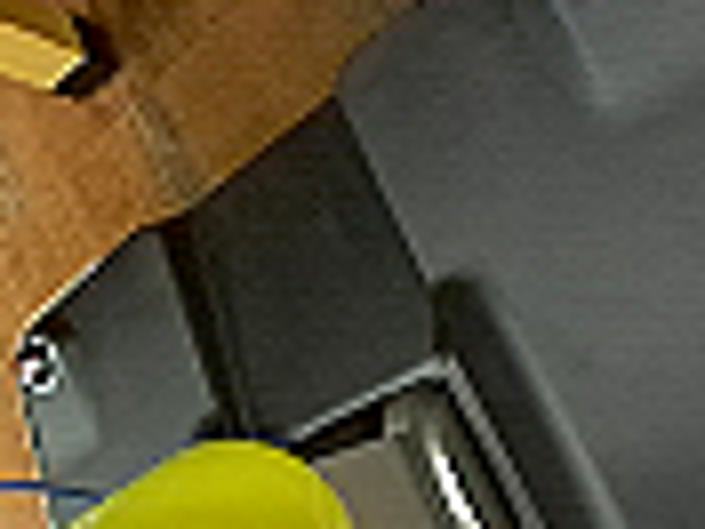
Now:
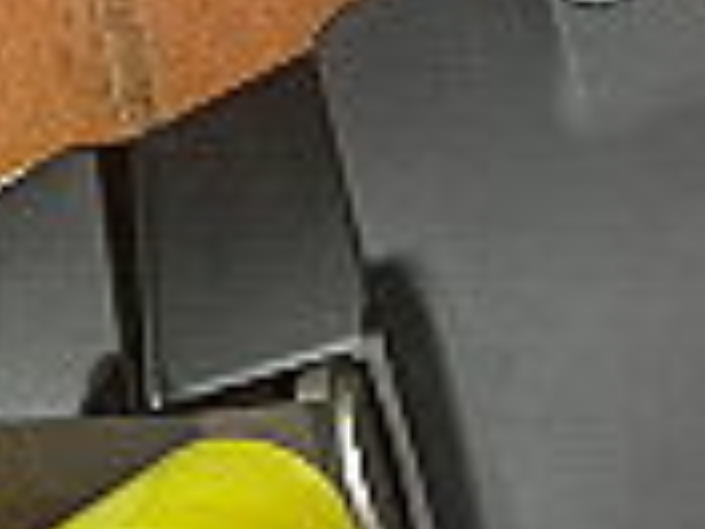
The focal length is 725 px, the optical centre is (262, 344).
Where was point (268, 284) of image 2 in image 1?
[339, 322]
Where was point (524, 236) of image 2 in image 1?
[576, 230]
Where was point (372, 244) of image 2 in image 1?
[429, 267]
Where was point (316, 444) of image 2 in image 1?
[411, 474]
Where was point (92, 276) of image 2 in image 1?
[176, 347]
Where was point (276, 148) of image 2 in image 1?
[321, 192]
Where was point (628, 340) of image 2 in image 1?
[703, 312]
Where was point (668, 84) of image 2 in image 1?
[689, 53]
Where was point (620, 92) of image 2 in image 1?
[642, 72]
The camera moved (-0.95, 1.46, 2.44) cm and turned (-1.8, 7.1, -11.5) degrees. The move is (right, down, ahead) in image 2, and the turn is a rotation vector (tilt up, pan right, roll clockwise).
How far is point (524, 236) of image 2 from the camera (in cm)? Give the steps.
Match in image 1: (576, 230)
Lens distortion: small
Corrected for the turn = (576, 230) rotated by (1.8, -7.1, 11.5) degrees = (493, 266)
Disparity in x = 493 - 524 = -31 px
Pixels from centre = 493 - 262 = 231 px
Depth = (focal length * move right - pixels from centre * move ahead) / disparity = (725 * (-0.95) - 231 * 2.44) / (-31) = (-688.75 - 563.64) / (-31) = -1252.39 / (-31) = 40.4 cm
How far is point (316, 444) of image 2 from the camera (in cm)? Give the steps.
Match in image 1: (411, 474)
Lens distortion: small
Corrected for the turn = (411, 474) rotated by (1.8, -7.1, 11.5) degrees = (293, 467)
Disparity in x = 293 - 316 = -23 px
Pixels from centre = 293 - 262 = 31 px
Depth = (focal length * move right - pixels from centre * move ahead) / disparity = (725 * (-0.95) - 31 * 2.44) / (-23) = (-688.75 - 75.64) / (-23) = -764.39 / (-23) = 33.2 cm
